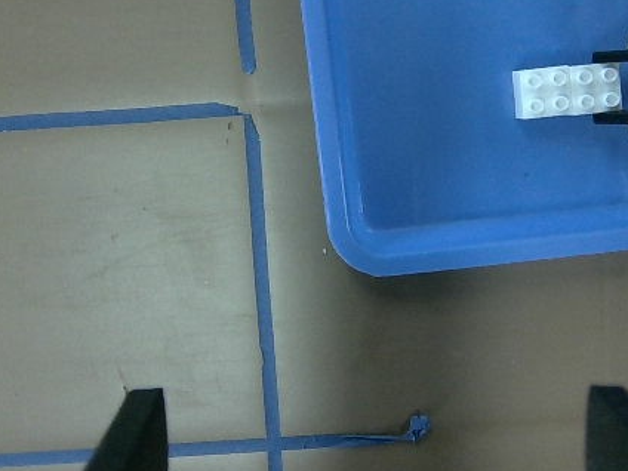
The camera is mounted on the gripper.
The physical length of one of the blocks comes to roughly 3 in.
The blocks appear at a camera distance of 18 in.
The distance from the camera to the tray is 18 in.
